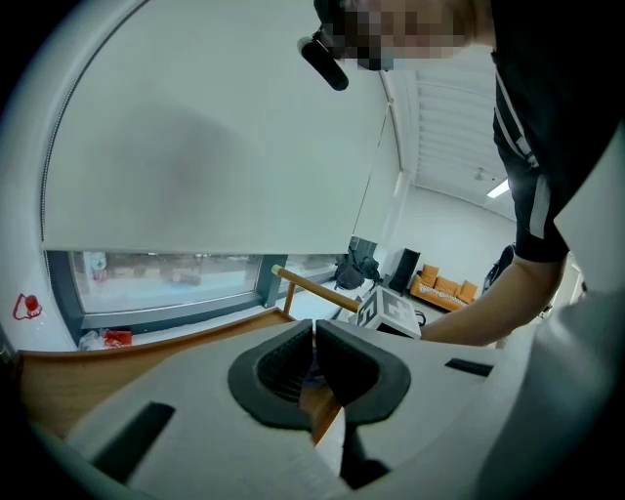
The estimated depth of the spot at 430,253 from the camera is 320 centimeters.
In this image, the depth of the spot at 212,193 is roughly 38 centimeters.
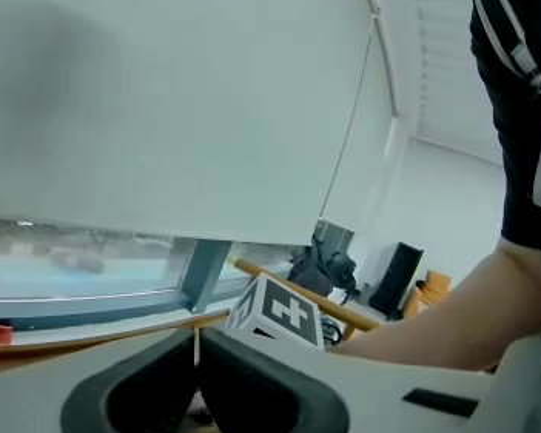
The estimated depth of the spot at 307,236 from the camera is 157 centimeters.
In this image, the depth of the spot at 74,33 is roughly 25 centimeters.
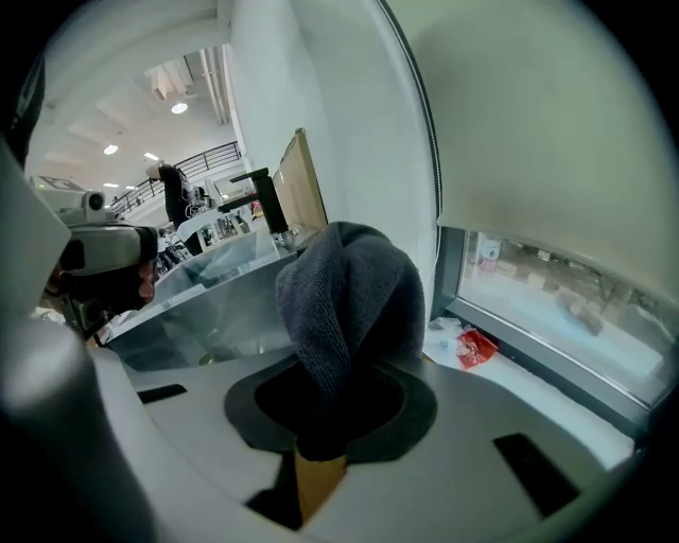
The estimated depth of the spot at 417,145 from the camera is 27 centimeters.
In this image, the depth of the spot at 350,246 is roughly 10 centimeters.
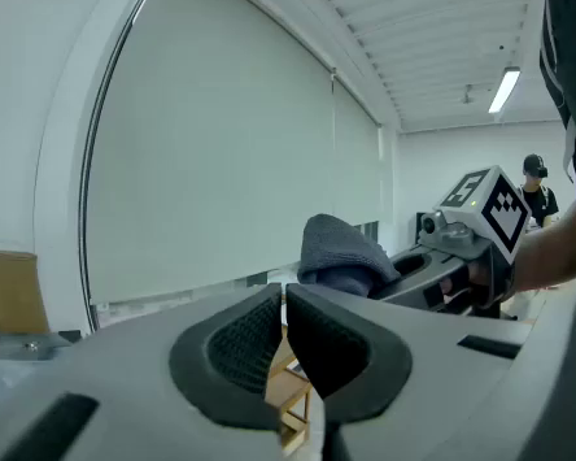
The estimated depth of the spot at 273,173 from the camera is 120 centimeters.
In this image, the depth of the spot at 114,90 is roughly 47 centimeters.
